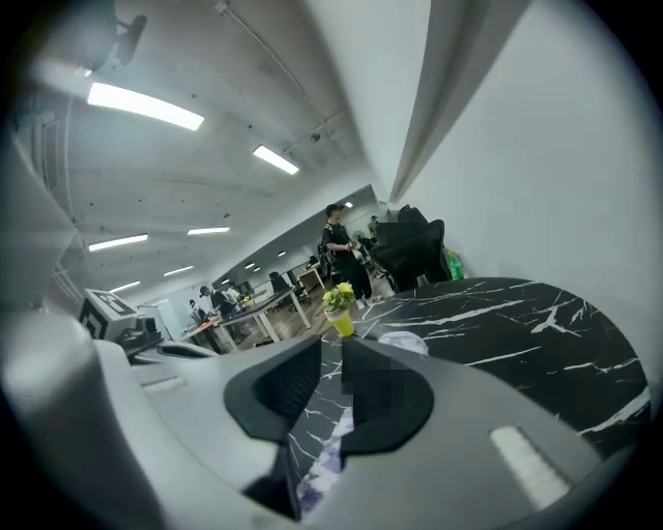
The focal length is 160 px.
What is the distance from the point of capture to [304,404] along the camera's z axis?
0.240 feet

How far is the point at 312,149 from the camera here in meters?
2.959

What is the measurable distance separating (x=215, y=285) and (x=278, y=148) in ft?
16.300

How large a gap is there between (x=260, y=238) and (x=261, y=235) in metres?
0.102

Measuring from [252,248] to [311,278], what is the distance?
6.903 ft

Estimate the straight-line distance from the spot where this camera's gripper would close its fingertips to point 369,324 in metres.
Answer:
0.440

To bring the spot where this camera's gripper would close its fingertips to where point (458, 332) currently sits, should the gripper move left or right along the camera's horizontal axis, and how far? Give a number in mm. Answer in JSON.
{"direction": "right", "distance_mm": 274}

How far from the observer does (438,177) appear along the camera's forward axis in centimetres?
102.8

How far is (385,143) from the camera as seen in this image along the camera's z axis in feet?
4.397

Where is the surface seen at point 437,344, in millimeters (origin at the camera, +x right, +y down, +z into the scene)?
(219, 181, 277)

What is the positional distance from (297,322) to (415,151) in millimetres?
3212

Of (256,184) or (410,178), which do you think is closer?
(410,178)

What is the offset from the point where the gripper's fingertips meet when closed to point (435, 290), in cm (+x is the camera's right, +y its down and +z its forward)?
(35.3, 5.2, 37.7)

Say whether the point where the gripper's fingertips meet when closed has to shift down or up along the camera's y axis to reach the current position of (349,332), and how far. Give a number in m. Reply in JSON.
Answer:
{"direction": "down", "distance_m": 0.187}

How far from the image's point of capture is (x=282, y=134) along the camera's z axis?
2243 mm

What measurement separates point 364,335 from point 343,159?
4217 mm

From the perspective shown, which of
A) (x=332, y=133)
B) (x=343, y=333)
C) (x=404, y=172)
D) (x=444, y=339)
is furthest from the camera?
(x=332, y=133)

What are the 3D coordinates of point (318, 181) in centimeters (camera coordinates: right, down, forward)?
(-44.8, -206.8, 384.2)

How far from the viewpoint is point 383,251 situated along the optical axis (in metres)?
1.017

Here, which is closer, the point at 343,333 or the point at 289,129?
the point at 343,333

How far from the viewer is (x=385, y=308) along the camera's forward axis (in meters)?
0.543

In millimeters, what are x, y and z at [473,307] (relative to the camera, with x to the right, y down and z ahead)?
(344, 119, 305)

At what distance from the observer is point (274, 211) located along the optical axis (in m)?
4.235

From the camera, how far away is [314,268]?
4.775 meters

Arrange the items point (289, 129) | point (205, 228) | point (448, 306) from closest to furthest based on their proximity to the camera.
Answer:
point (448, 306)
point (289, 129)
point (205, 228)

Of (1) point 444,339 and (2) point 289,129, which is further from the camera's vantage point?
(2) point 289,129

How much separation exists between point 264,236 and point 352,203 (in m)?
2.876
